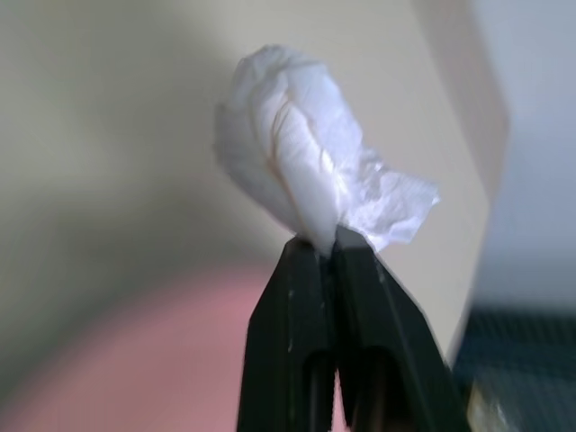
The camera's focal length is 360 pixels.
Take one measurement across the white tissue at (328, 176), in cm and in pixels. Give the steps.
Physical span: about 6.4 cm
Edges: (234, 74), (388, 242)
Span in the image = sqrt((388 - 234)^2 + (242 - 74)^2) = 228 px
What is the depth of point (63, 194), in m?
0.132
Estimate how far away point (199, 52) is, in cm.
17.5
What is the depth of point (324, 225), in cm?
8.0
